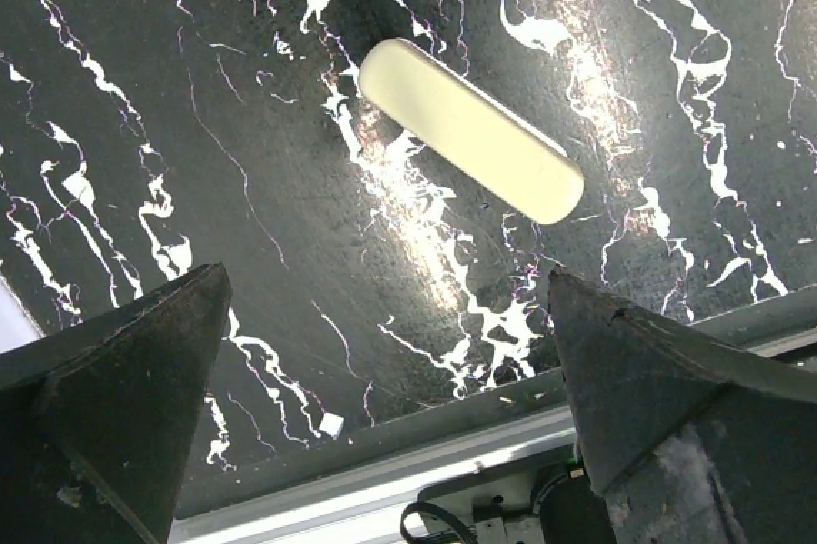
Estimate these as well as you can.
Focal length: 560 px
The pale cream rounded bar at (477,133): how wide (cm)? around 3.0 cm
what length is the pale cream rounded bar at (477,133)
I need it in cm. around 10.3 cm
